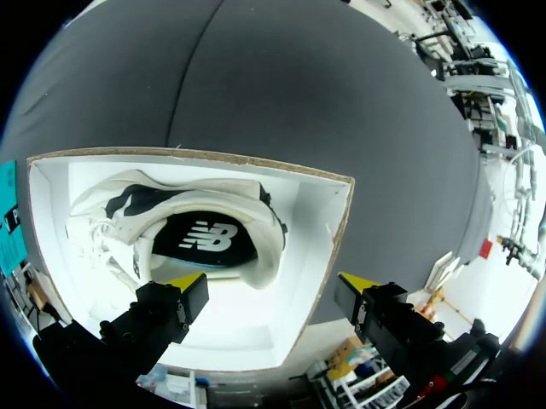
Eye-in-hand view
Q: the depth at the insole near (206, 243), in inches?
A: 6.6 inches
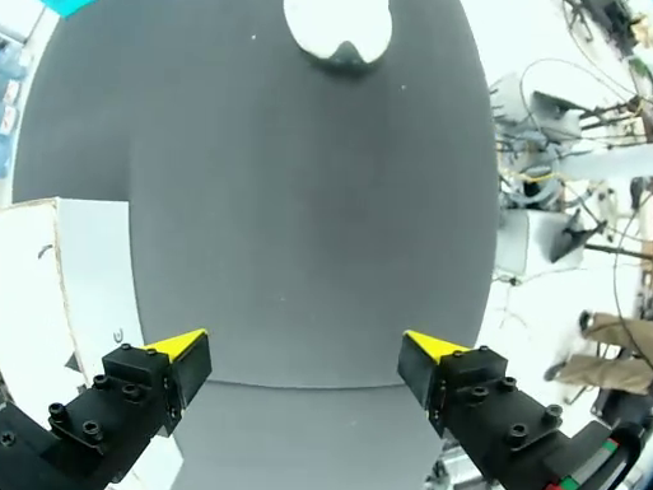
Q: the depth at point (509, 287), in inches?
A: 42.5 inches
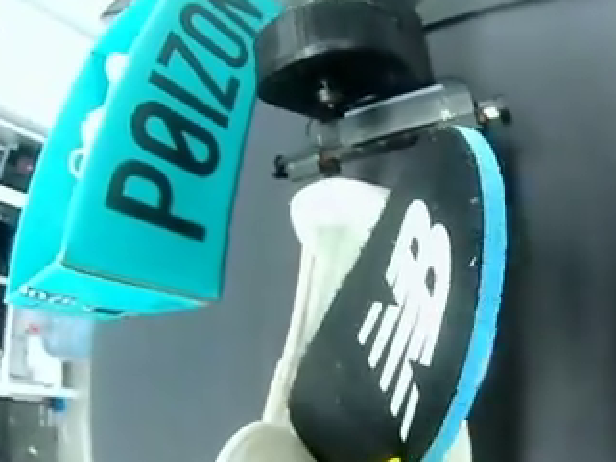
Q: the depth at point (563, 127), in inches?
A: 8.9 inches
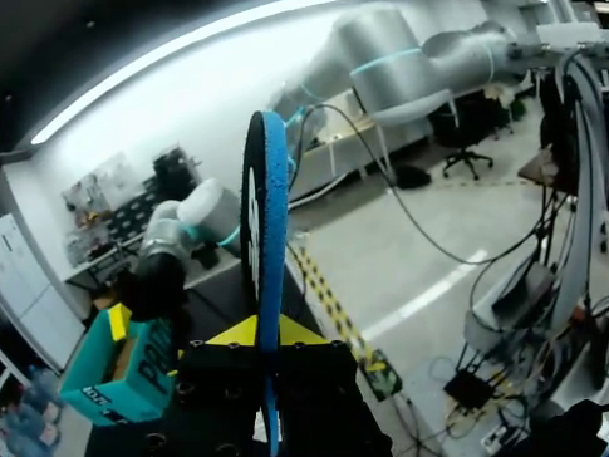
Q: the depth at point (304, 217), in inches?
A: 125.2 inches
